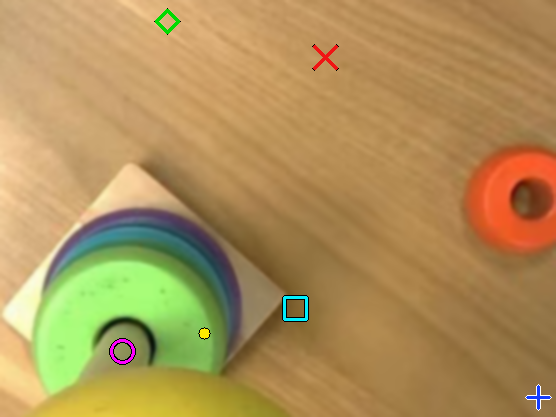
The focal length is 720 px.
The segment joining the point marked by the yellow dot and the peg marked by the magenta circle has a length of 27 mm.
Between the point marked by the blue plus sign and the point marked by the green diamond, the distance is 228 mm.
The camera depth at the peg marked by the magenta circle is 167 mm.
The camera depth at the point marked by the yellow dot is 188 mm.
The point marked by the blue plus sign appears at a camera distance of 326 mm.
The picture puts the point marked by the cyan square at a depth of 313 mm.
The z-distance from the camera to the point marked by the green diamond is 307 mm.
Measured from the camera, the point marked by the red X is 315 mm away.
